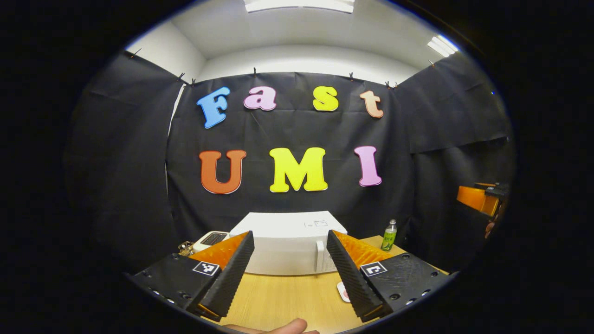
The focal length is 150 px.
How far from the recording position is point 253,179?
2.631 feet

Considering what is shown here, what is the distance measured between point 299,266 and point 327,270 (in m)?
0.115

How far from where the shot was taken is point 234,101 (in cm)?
82.5

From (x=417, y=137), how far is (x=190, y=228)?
1.698 metres

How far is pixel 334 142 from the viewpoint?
2.834 feet

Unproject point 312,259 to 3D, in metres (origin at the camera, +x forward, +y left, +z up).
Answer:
(0.411, -0.056, -0.344)

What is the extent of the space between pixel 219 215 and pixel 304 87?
106.9cm

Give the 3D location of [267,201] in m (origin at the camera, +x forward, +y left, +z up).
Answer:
(0.799, 0.157, -0.204)

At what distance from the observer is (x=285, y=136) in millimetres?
853

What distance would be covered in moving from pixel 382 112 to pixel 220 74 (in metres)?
1.297

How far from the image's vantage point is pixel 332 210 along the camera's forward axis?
80.4 centimetres

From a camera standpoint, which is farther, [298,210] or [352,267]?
[298,210]

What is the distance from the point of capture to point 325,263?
0.416 metres

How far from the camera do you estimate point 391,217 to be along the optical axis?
0.807m

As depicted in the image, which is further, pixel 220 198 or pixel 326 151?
pixel 326 151

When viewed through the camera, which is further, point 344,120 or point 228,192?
point 344,120

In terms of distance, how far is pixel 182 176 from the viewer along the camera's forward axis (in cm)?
69.8

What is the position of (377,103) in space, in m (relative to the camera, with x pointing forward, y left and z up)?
(0.905, -0.634, 0.575)

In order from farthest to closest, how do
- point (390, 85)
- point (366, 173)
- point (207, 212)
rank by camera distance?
point (390, 85) > point (366, 173) > point (207, 212)

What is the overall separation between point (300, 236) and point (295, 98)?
0.885m

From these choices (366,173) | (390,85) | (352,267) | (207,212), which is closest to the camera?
(352,267)

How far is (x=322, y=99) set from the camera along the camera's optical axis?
882mm

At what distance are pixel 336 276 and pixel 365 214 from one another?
517 millimetres
